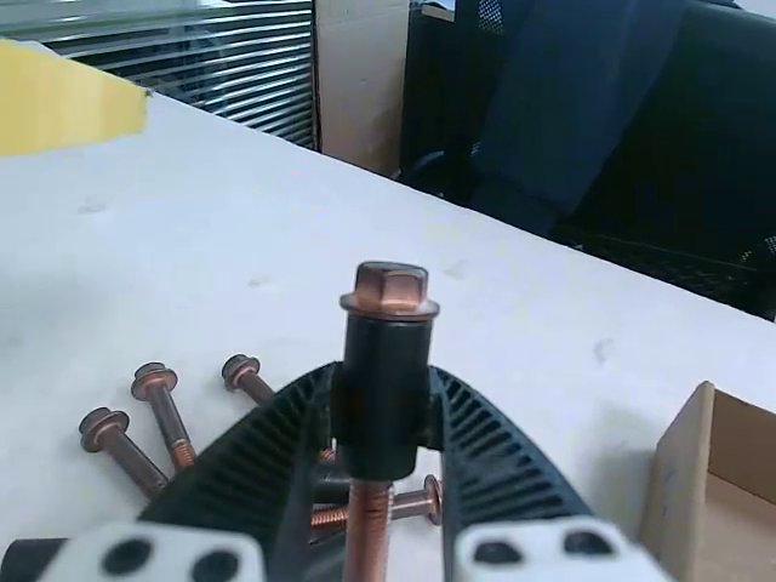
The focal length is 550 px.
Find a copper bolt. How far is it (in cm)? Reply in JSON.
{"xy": [240, 369], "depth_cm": 25.4}
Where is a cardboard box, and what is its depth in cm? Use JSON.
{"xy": [694, 546], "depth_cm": 17.9}
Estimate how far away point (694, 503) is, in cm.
19.4
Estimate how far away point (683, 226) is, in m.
0.672
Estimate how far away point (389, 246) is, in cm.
39.3
